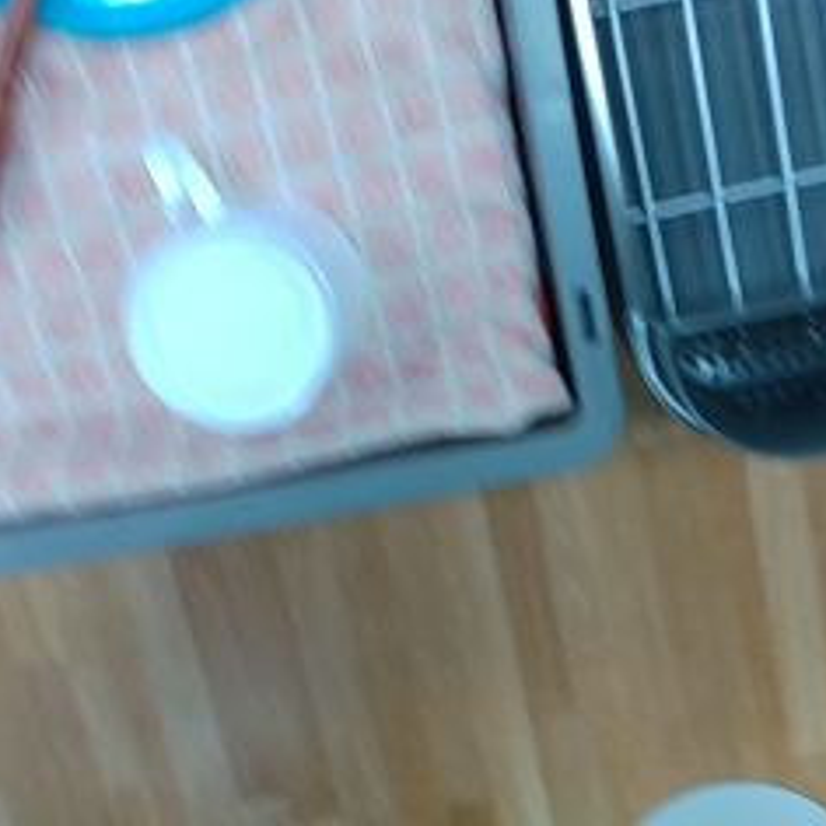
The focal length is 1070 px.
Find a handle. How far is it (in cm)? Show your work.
Position in the image: (190, 201)
Opposite edges: (161, 194), (205, 172)
Size in the image = √((205 − 161)² + (194 − 172)²) = 49 px
Real size ≈ 1.8 cm
Distance from the camera = focal length × real size ÷ size in the image = 1070 × 1.8 ÷ 49 = 39.3 cm
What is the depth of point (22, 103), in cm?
40.9
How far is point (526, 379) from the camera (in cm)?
41.1
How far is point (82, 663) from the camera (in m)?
0.553
